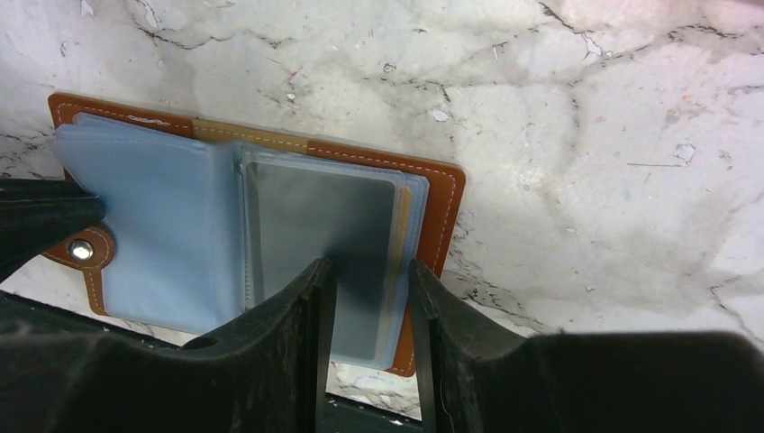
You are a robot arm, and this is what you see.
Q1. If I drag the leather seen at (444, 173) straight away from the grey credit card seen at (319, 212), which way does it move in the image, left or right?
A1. Right.

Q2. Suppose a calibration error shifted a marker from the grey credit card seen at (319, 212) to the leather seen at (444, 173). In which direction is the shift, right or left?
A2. Right.

